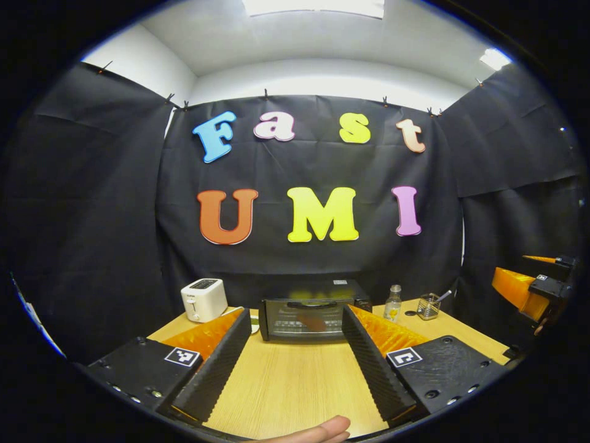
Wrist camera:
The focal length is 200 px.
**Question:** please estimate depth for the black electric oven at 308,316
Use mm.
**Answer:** 520 mm.

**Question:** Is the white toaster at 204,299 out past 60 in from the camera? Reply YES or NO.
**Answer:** NO.

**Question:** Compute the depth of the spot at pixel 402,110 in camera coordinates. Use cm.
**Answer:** 94.4 cm.

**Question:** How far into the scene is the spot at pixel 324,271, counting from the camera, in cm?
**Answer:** 88.2 cm.

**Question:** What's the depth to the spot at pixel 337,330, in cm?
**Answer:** 51.7 cm.

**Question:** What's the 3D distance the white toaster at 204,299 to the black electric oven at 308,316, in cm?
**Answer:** 37.0 cm.

